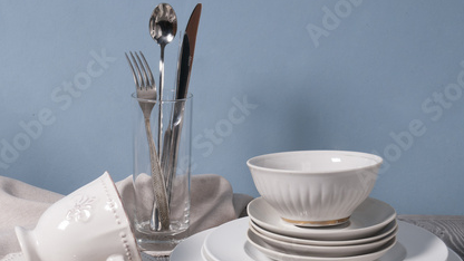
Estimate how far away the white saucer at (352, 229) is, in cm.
70.1
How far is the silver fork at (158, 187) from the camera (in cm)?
89.7
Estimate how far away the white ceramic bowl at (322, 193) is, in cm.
65.7
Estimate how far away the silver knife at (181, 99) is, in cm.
91.3
